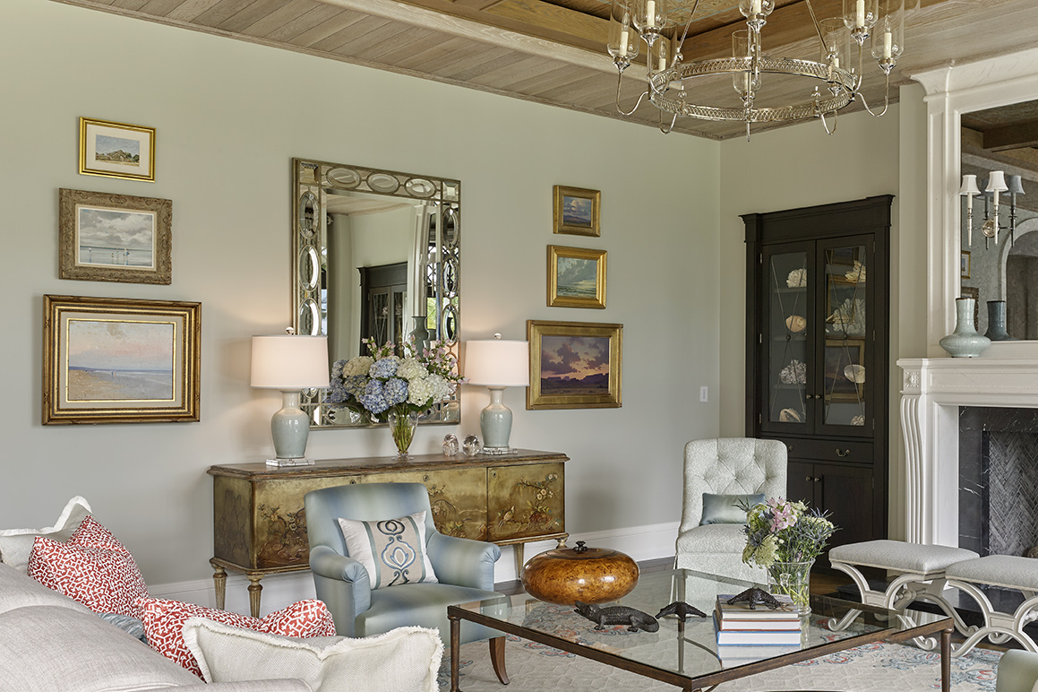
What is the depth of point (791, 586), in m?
3.461
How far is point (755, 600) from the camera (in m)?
3.219
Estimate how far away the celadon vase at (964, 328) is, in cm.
542.2
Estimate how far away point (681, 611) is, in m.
3.373
